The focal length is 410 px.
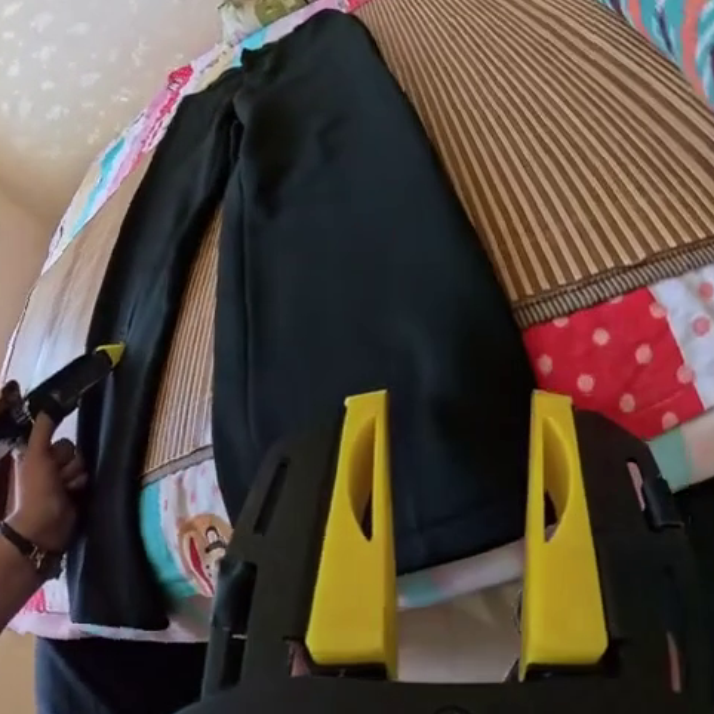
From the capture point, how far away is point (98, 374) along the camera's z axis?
0.49m

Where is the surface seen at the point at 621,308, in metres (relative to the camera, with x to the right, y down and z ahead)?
(0.141, -0.029, 0.195)

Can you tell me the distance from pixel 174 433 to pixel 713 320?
0.42m

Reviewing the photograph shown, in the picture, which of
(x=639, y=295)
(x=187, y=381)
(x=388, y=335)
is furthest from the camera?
(x=187, y=381)

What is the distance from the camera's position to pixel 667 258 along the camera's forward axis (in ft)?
0.62

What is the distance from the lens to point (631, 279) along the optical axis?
0.643 ft

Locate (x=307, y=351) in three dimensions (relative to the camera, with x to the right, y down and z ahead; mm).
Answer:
(-37, -4, 311)

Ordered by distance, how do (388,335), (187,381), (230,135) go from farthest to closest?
1. (230,135)
2. (187,381)
3. (388,335)

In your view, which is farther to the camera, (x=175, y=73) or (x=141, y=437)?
(x=175, y=73)

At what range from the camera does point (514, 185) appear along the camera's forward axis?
27.9 centimetres

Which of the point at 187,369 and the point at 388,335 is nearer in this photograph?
the point at 388,335

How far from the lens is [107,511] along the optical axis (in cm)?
40.6

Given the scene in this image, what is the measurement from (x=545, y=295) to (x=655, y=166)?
0.434ft

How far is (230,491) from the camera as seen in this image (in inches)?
11.75

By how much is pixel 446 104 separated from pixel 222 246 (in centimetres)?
28.3

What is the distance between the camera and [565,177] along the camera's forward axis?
0.841 feet

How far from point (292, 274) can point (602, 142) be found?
0.887 feet

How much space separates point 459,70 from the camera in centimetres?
40.1

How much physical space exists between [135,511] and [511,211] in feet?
1.40

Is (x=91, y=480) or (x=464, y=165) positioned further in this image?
(x=91, y=480)

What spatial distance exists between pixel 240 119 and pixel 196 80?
2.804ft

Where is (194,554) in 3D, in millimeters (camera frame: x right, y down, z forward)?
(-144, 160, 320)

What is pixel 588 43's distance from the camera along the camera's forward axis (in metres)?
0.32
